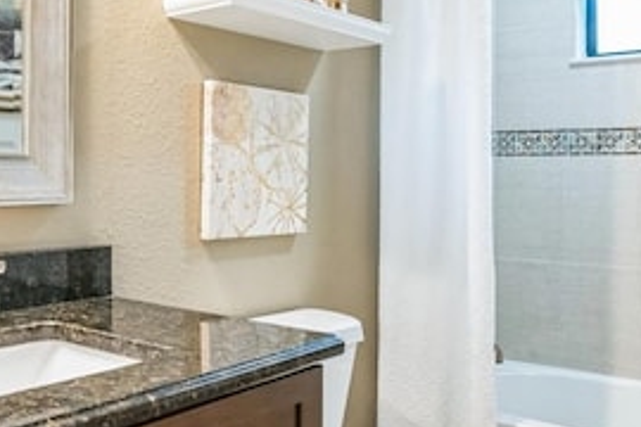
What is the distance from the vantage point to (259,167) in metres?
1.90

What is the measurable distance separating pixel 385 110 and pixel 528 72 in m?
0.99

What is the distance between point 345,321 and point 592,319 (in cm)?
137

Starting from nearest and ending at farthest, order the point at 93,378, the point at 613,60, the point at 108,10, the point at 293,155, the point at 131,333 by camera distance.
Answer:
the point at 93,378, the point at 131,333, the point at 108,10, the point at 293,155, the point at 613,60

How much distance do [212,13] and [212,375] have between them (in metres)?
0.92

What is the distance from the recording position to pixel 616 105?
9.40ft

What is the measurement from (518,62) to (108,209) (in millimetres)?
2034

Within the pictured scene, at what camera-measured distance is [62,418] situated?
795mm

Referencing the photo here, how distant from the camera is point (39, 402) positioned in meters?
0.83

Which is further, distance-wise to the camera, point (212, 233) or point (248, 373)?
point (212, 233)

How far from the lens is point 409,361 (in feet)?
7.63

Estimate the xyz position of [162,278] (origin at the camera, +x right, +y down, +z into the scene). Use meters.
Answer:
(-0.35, 0.14, 1.69)

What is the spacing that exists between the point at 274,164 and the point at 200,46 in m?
0.37

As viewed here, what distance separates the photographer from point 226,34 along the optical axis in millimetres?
1818

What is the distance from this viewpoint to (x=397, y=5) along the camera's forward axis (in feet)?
7.48

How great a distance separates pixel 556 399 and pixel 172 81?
1975 mm

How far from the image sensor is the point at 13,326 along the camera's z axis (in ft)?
4.06

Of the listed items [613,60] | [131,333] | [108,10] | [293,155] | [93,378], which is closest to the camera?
[93,378]

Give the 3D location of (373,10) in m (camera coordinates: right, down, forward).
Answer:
(0.16, -0.64, 2.35)

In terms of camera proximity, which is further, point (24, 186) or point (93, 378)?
point (24, 186)

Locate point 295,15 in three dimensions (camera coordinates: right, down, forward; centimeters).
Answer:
(-6, -46, 173)

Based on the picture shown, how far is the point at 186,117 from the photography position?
1722 millimetres

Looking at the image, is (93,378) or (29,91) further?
(29,91)
